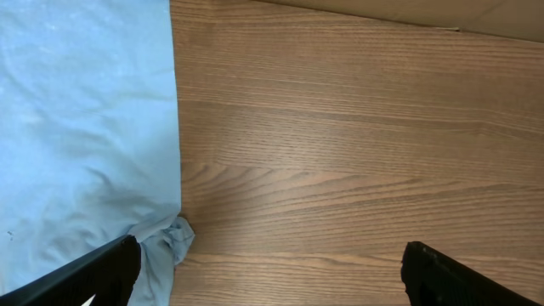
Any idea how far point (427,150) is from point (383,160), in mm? About 80mm
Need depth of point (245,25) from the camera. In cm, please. About 41.5cm
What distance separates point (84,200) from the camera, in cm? About 34.3cm
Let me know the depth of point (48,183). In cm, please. About 33.8cm
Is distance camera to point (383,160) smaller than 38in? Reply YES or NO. YES
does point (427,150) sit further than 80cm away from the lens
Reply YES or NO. NO
